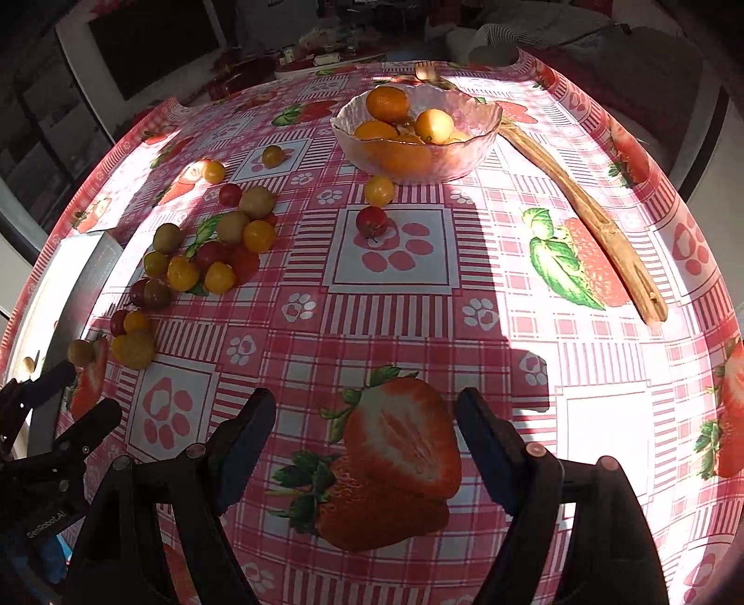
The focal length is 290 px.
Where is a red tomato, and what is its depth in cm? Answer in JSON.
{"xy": [371, 221], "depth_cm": 15.7}
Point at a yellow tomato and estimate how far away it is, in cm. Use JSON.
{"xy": [379, 190], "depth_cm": 17.1}
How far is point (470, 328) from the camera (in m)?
0.14
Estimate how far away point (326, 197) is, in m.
0.20
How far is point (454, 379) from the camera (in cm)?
12.5
